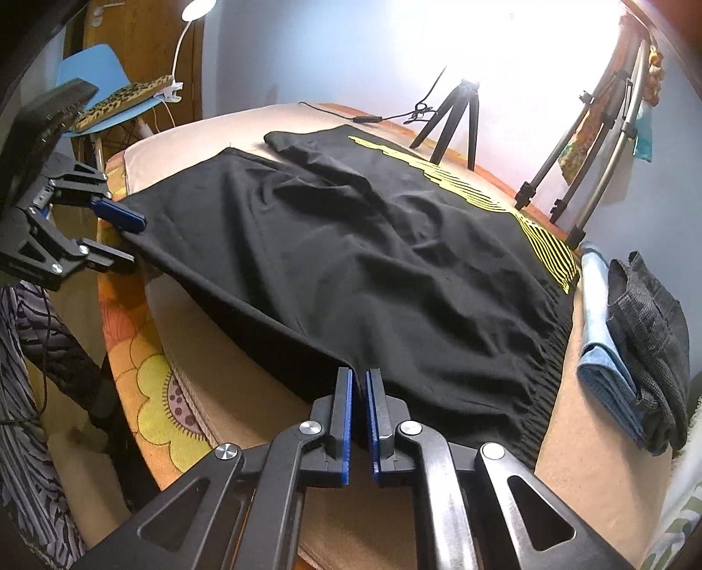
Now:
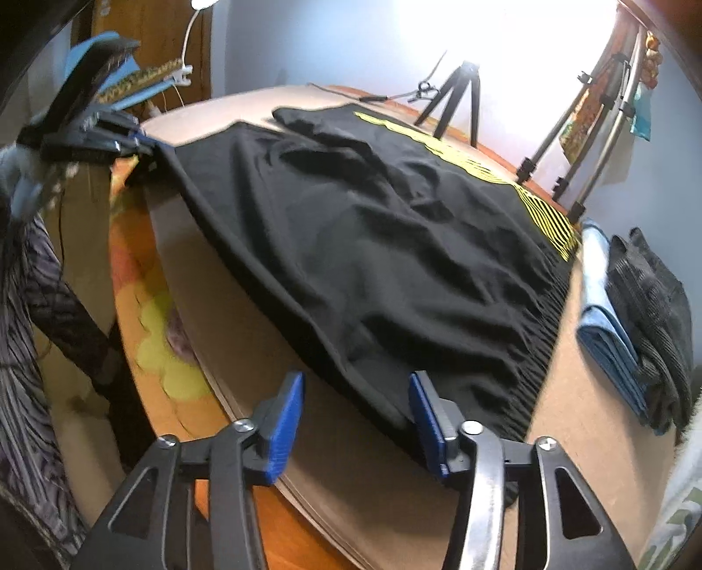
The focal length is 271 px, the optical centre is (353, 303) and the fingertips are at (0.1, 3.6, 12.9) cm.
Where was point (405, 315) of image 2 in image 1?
[412, 378]
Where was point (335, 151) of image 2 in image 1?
[333, 187]
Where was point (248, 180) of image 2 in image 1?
[240, 220]
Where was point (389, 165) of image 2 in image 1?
[390, 202]
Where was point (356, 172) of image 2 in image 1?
[355, 211]
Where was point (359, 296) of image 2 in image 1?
[365, 360]
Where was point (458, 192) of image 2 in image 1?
[460, 229]
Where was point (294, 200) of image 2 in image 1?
[291, 245]
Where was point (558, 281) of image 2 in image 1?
[561, 321]
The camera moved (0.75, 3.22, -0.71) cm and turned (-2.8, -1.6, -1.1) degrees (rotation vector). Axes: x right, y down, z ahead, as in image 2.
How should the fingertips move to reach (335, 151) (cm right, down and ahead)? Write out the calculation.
In image 1: (333, 187)
Lens distortion: too large to triangulate
Depth by eye ≈ 24.3 cm
Right of the camera ≈ -1.8 cm
Down from the camera ≈ -15.5 cm
From the fingertips = (right, down, depth) − fingertips = (-1.8, -15.5, 24.3) − (0.1, 3.6, 12.9) = (-1.9, -19.1, 11.4) cm
Between the fingers? no
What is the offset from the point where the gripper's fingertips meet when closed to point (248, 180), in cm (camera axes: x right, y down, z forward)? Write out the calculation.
In image 1: (240, 220)
Lens distortion: too large to triangulate
Depth by eye ≈ 21.8 cm
Right of the camera ≈ -9.8 cm
Down from the camera ≈ -11.4 cm
From the fingertips = (right, down, depth) − fingertips = (-9.8, -11.4, 21.8) − (0.1, 3.6, 12.9) = (-9.9, -15.0, 8.9) cm
Between the fingers? no
